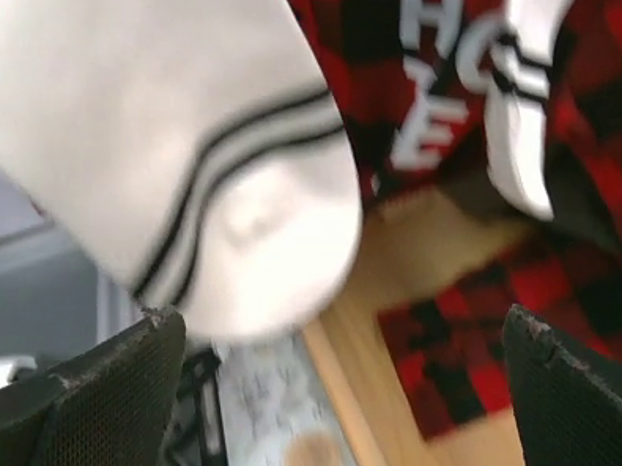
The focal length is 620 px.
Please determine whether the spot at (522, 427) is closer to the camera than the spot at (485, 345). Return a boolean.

True

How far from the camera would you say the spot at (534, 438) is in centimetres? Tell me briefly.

Roughly 12.0 centimetres from the viewpoint.

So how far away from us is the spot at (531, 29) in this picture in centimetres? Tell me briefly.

22.2 centimetres.

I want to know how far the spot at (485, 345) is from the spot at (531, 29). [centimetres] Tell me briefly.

About 23.7 centimetres apart.

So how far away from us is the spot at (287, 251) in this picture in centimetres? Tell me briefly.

Close to 20.4 centimetres.

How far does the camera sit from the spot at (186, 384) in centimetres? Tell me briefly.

The camera is 44.0 centimetres from the spot at (186, 384).

